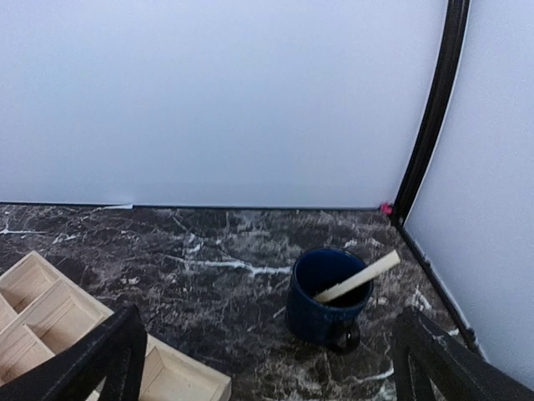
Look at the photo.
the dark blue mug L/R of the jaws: right
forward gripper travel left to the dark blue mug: 10 cm
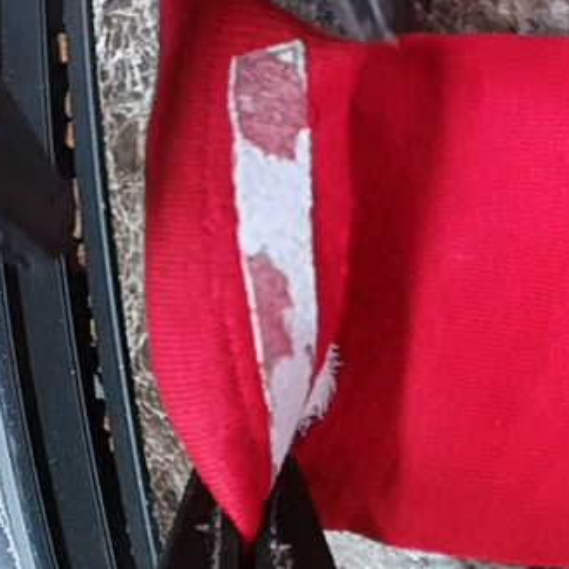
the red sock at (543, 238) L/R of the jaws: right
